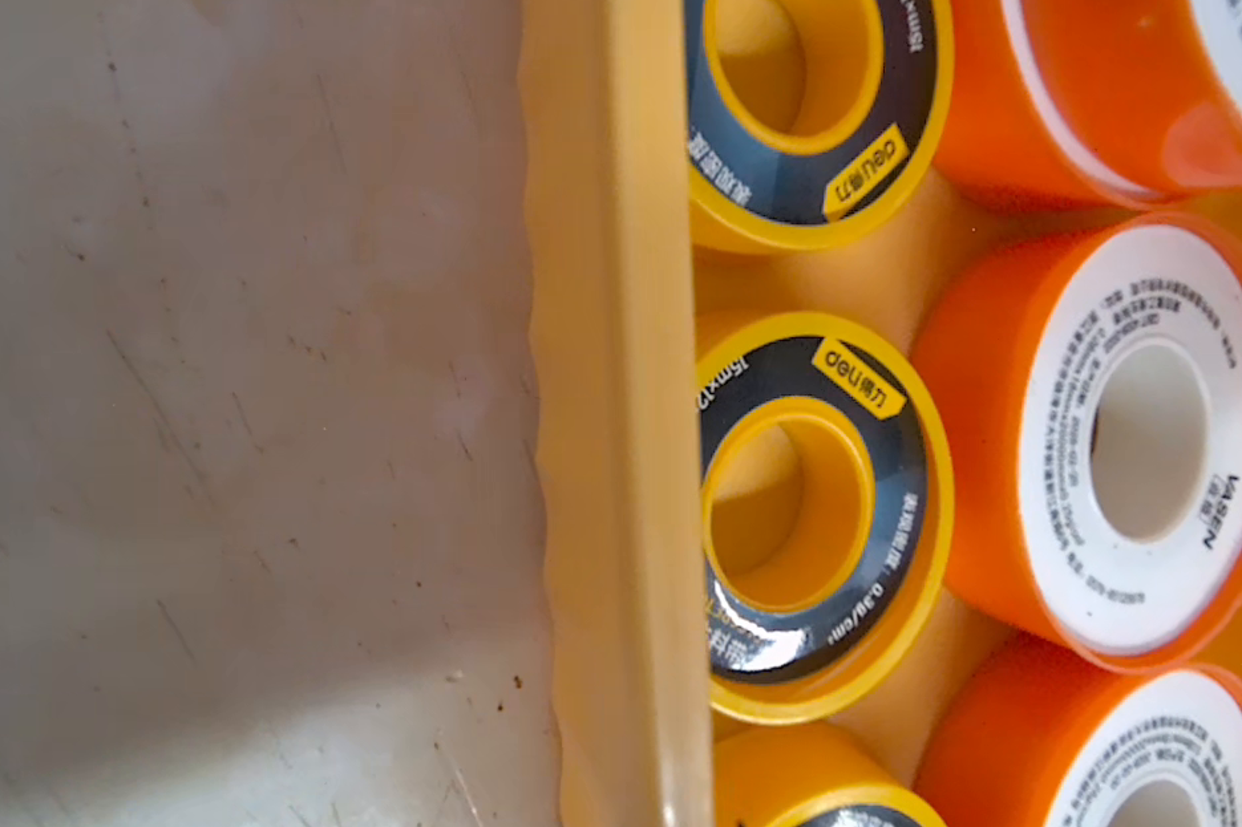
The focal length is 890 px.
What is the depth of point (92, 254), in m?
0.101
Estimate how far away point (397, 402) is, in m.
0.118
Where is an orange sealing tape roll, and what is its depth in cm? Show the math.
Position in the image: (1103, 348)
Edge pixels: (1080, 235), (1146, 666)
Apparent span = √((1146 − 1080)² + (666 − 235)²) = 436 px
Real span ≈ 6.8 cm
Depth = focal length × real span ÷ apparent span = 890 × 6.8 ÷ 436 = 13.9 cm
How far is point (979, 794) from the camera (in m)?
0.147
